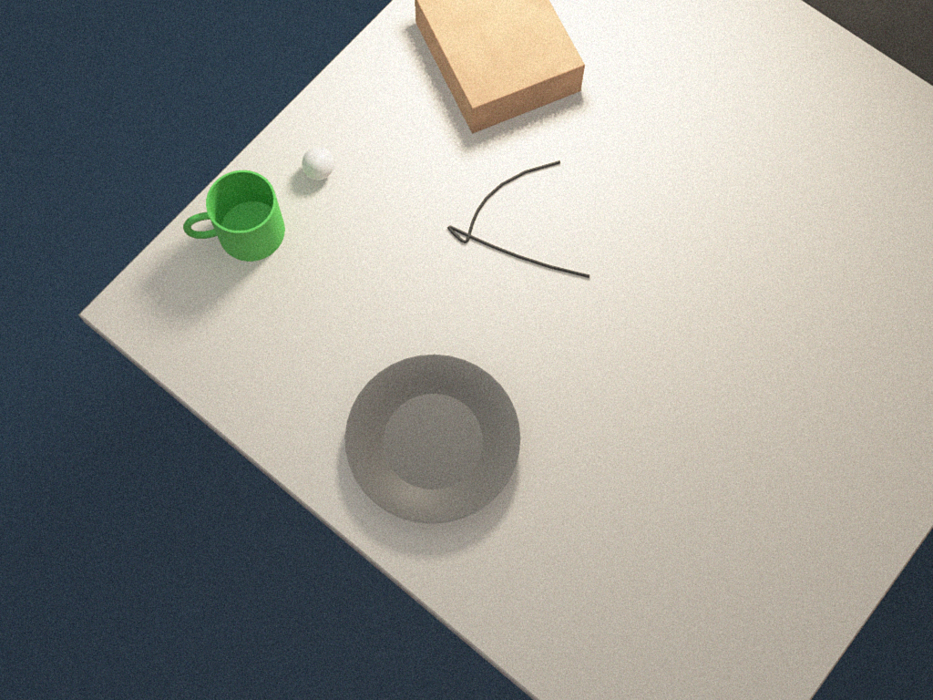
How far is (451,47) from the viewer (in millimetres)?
1675

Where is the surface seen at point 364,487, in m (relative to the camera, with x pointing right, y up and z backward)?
(-0.122, -0.164, -1.519)

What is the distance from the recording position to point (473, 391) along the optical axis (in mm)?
1571

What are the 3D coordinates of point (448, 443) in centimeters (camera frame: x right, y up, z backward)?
(-2.2, -11.4, -155.6)

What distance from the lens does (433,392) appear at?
1577 millimetres

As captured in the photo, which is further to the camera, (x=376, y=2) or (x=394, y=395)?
(x=376, y=2)

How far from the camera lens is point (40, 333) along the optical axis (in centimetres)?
235.0

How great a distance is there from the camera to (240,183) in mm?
1617

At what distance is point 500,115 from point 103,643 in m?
1.15

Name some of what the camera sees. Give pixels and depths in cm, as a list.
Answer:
- ball (318,163): 164.5 cm
- mug (241,211): 166.1 cm

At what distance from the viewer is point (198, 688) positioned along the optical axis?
84.03 inches

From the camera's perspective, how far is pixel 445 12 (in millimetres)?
1693

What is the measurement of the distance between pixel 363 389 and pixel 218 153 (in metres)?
1.08

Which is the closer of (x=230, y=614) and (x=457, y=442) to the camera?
(x=457, y=442)

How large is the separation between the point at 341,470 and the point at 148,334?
0.30 m

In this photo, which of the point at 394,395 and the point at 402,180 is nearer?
the point at 394,395

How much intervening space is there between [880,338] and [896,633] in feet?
2.56

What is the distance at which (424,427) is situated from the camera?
156.3 centimetres
